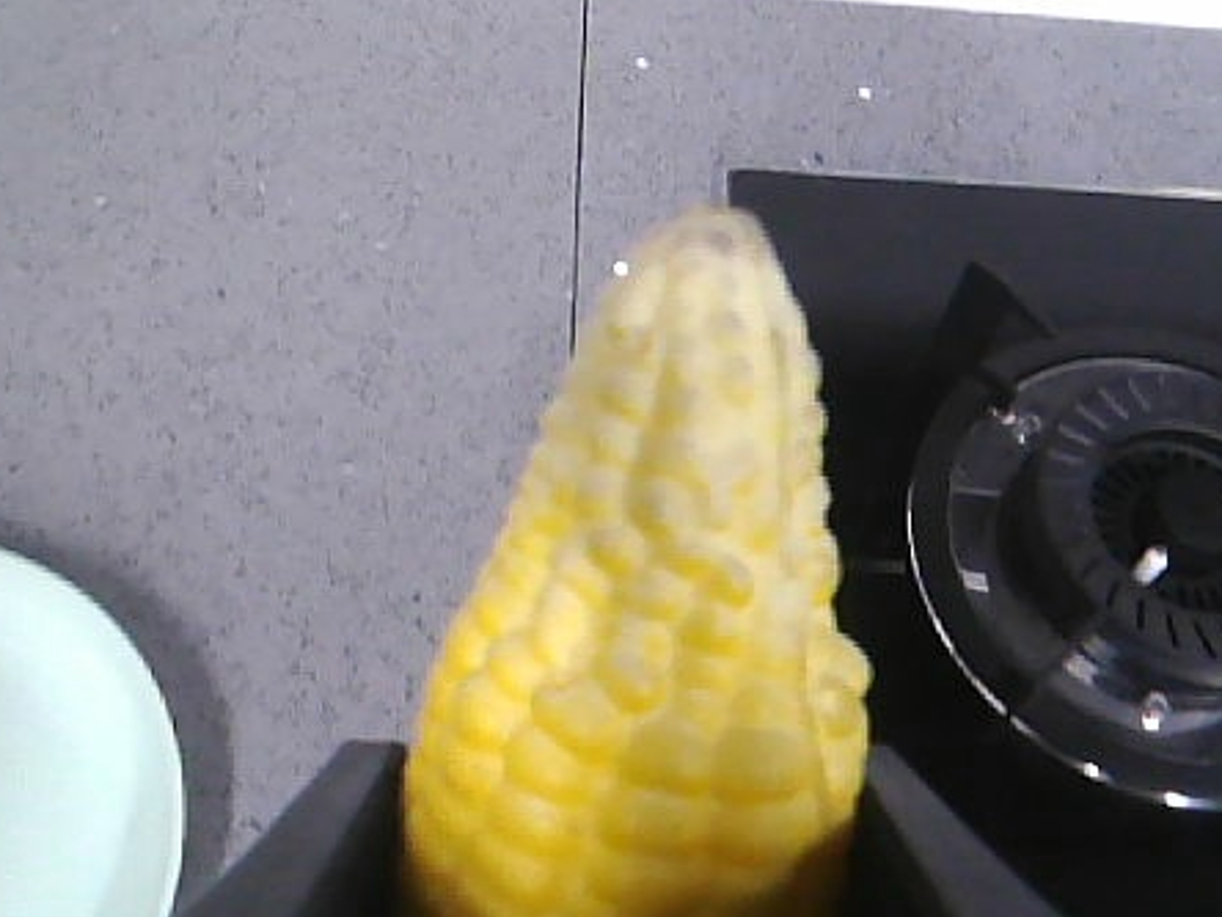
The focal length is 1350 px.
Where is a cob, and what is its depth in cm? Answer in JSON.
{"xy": [631, 788], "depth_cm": 9.4}
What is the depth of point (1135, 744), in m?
0.438
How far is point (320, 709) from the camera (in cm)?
42.7
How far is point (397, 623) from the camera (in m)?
0.442
